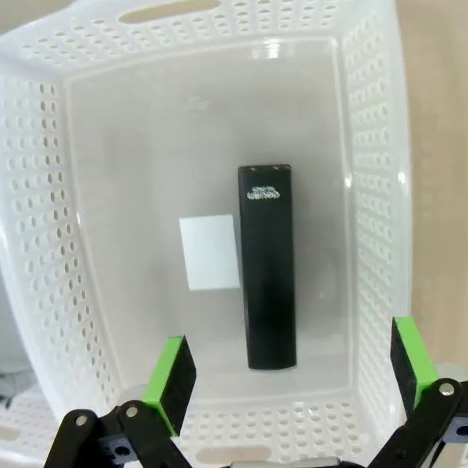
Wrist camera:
Is the small black stapler's width bigger than 41 mm? nope
Report the longest visible dimension of the small black stapler. Report lengths in millimeters. 113
